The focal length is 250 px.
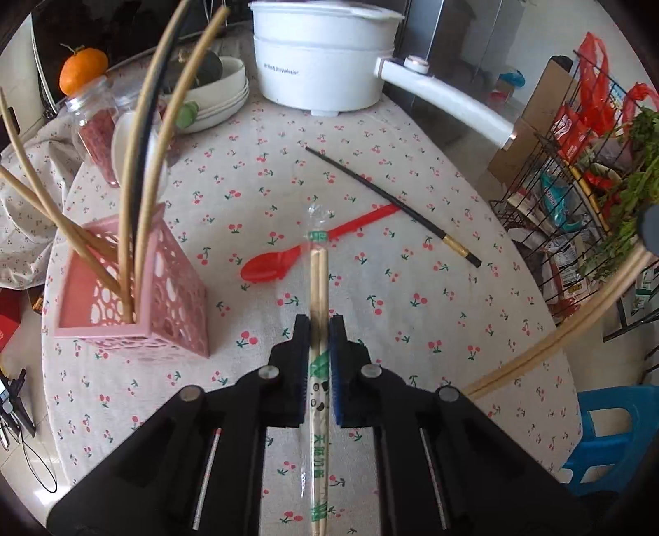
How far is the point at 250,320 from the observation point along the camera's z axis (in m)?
0.19

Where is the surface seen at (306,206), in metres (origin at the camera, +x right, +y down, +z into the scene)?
(-0.012, -0.053, 0.255)

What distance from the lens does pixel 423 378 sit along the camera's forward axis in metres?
0.18

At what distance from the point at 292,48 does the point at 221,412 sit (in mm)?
363

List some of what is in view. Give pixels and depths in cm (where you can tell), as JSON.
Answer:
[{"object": "red spoon", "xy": [288, 258], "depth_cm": 22.4}, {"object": "black chopstick", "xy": [395, 202], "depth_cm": 26.2}, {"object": "pink perforated holder", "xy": [136, 297]}, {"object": "cherry-print tablecloth", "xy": [433, 312], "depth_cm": 20.7}]

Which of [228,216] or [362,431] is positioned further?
[228,216]

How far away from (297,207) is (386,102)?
305 millimetres

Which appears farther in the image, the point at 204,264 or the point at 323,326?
the point at 204,264

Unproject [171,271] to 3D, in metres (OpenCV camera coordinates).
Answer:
(-0.088, 0.008, 0.135)

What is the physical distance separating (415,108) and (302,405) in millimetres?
594

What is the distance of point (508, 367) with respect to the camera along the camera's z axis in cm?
17.6

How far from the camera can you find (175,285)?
13.7cm

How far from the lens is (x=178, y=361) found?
169 mm

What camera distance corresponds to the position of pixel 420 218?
253 mm

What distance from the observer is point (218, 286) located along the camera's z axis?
8.08 inches

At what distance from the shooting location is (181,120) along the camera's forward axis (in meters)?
0.23

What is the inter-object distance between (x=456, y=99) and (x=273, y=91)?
0.26m

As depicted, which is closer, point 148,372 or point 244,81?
point 148,372
